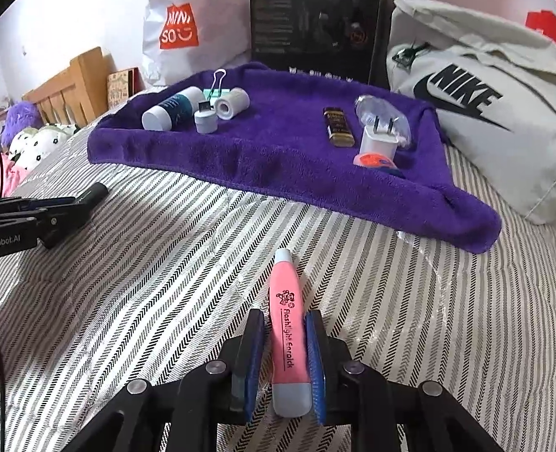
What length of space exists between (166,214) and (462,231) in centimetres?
20.2

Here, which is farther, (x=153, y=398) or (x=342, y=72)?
(x=342, y=72)

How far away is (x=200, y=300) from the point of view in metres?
0.130

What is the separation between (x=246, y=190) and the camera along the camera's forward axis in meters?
0.188

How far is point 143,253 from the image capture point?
15.3cm

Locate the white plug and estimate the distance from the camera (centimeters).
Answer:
(378, 140), 18.6 centimeters

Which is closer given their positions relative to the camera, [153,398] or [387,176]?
[153,398]

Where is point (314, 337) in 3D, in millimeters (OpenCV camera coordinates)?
(14, 44, 94)

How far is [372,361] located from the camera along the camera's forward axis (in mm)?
105

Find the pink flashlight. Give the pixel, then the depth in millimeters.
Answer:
[288,337], 106 millimeters

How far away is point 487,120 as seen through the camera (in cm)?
18.2

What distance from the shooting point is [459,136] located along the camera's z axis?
228 mm

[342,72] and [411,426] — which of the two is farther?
[342,72]

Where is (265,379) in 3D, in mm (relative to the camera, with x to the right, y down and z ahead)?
(-6, 68, 100)

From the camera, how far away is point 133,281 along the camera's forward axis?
0.137 metres

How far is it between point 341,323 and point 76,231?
8.39 inches

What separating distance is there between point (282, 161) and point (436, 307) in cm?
13.0

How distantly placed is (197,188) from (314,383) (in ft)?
0.542

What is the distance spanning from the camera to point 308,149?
0.728 feet
